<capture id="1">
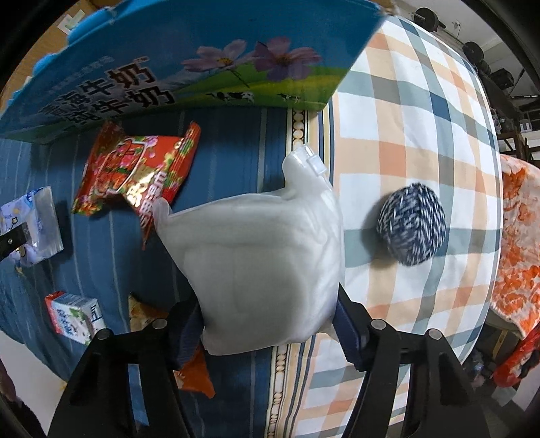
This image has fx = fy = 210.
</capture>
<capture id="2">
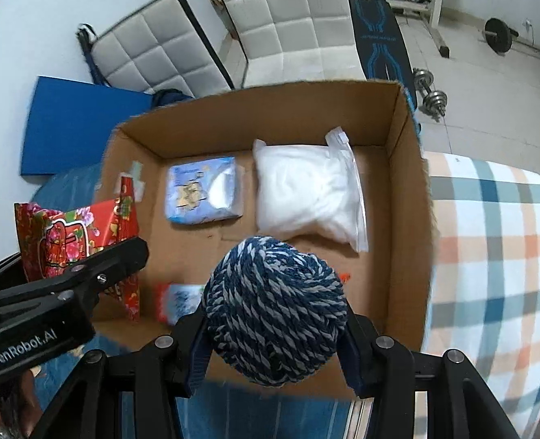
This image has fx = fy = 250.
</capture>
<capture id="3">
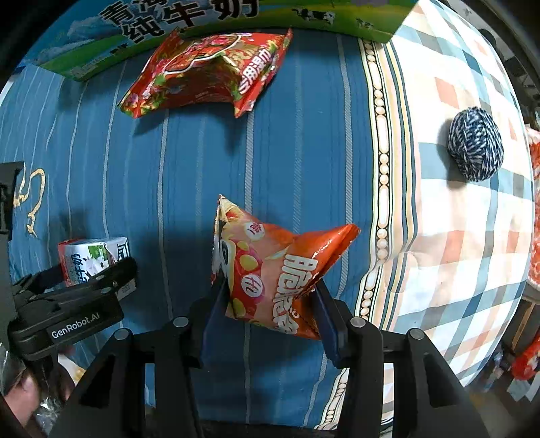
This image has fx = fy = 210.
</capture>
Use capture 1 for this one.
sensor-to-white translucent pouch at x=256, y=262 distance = 8 centimeters
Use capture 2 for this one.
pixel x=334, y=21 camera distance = 61 centimeters
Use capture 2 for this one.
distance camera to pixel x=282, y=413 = 23 centimeters
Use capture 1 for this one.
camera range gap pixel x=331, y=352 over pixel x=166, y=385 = 8 centimeters
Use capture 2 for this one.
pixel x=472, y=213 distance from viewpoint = 22 centimeters
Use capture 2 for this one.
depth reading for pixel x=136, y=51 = 59 centimeters
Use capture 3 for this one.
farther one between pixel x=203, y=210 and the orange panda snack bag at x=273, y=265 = pixel x=203, y=210
